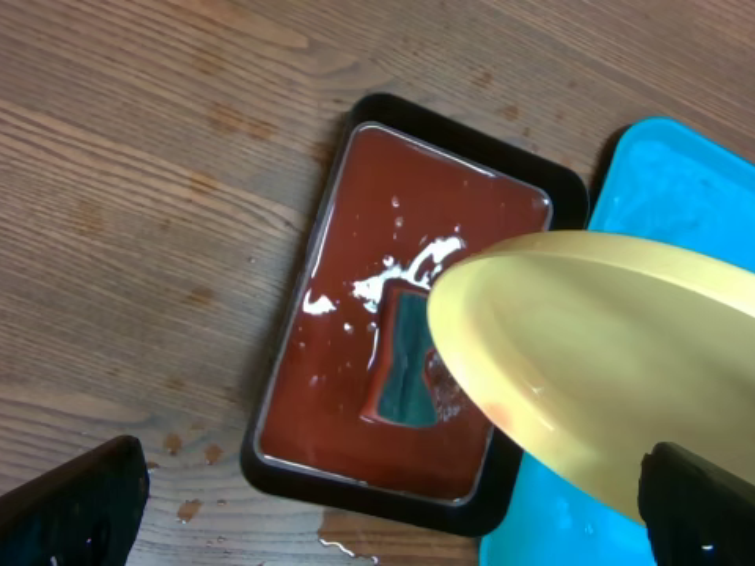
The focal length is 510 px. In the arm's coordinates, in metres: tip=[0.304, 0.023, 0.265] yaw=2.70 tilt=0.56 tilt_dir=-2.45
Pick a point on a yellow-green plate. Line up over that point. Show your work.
Yellow-green plate: at (573, 359)
Spot straight below the gripper: (292, 350)
Gap right in the picture ≈ 0.115 m
Gap up in the picture ≈ 0.007 m
Picture right, in the arm's axes = (cos(yaw), sin(yaw)) = (cos(2.70), sin(2.70)) = (-0.904, 0.427)
Picture up, in the arm's axes = (-sin(yaw), cos(yaw)) = (-0.427, -0.904)
Move = gap right * picture right + gap up * picture up = 0.115 * (-0.904, 0.427) + 0.007 * (-0.427, -0.904) = (-0.107, 0.043) m
Target = tip + move = (0.304, 0.023) + (-0.107, 0.043) = (0.197, 0.066) m
Distance to move = sqrt((-0.107)^2 + 0.043^2) = 0.115 m
Already lined up (within 0.02 m)? 0.115 >= 0.02, so no
